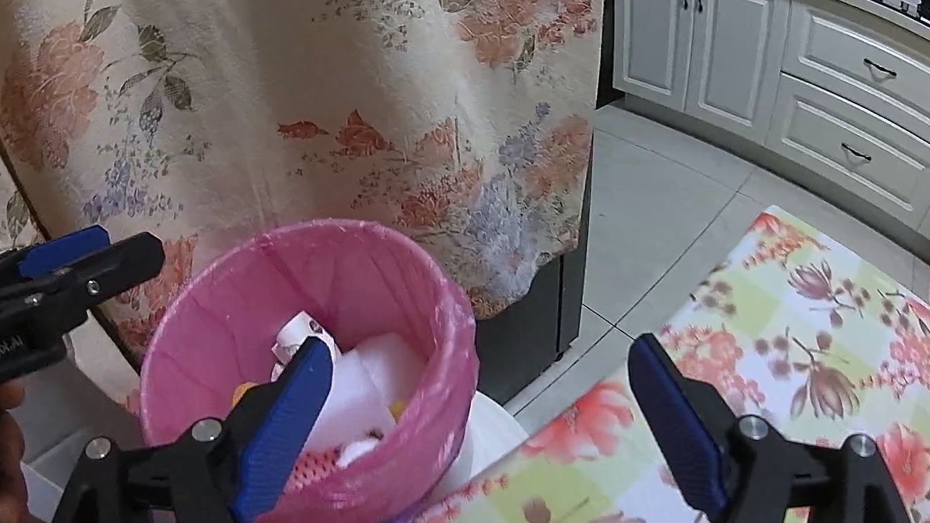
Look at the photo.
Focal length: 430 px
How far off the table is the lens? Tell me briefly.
The camera is at 11 inches.
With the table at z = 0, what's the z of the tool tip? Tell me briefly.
I'd estimate 6 inches.
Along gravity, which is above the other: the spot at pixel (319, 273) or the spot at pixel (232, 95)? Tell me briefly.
The spot at pixel (232, 95) is higher.
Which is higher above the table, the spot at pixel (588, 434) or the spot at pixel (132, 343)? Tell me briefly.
It's the spot at pixel (132, 343).
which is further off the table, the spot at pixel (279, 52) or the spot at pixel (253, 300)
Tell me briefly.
It's the spot at pixel (279, 52).
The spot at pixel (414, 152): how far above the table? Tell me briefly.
Its height is 4 inches.
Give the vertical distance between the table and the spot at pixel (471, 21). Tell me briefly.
Its height is 7 inches.
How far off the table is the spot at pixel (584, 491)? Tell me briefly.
Its height is 0 inches.
